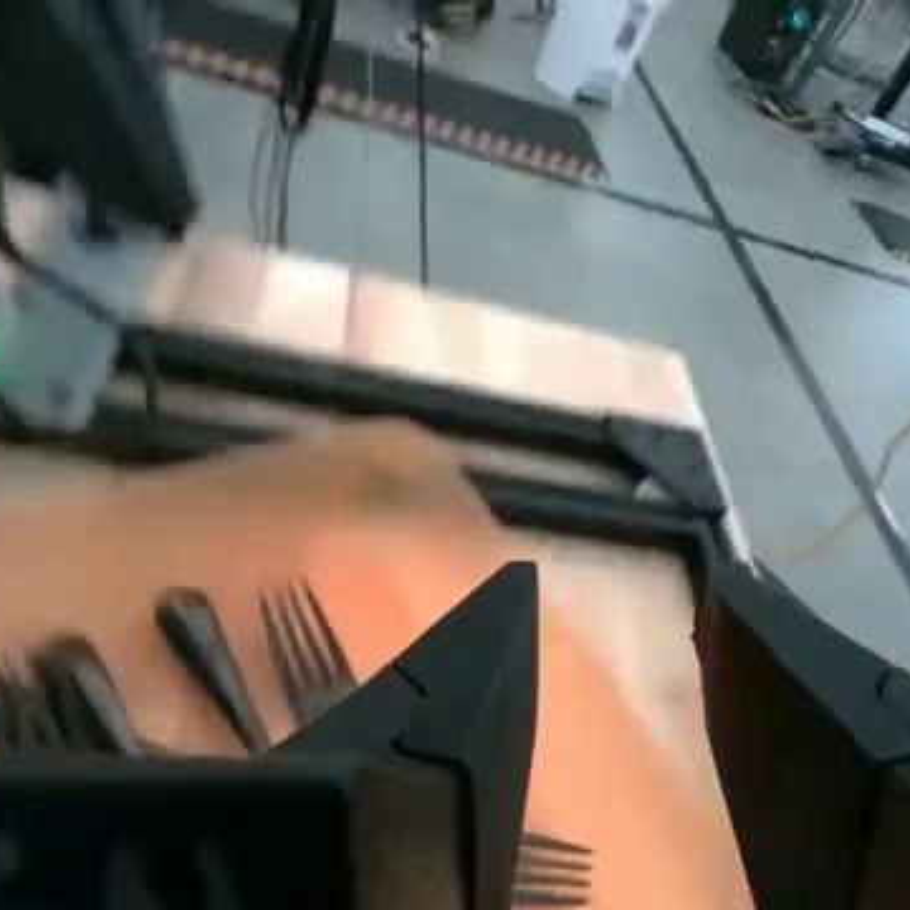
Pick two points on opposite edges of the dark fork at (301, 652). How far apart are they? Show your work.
True size: about 2.4 cm
Endpoints: (277, 664), (337, 637)
Size in pixels = sqrt((337 - 277)^2 + (664 - 637)^2) = 66 px
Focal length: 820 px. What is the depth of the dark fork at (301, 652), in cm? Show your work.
Depth = focal length * true size / size in pixels = 820 * 2.4 / 66 = 29.8 cm
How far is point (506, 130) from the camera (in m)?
2.879
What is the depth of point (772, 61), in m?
4.221
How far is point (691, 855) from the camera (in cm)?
30.1
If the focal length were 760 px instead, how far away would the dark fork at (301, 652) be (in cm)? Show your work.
Depth = focal length * true size / size in pixels = 760 * 2.4 / 66 = 27.6 cm
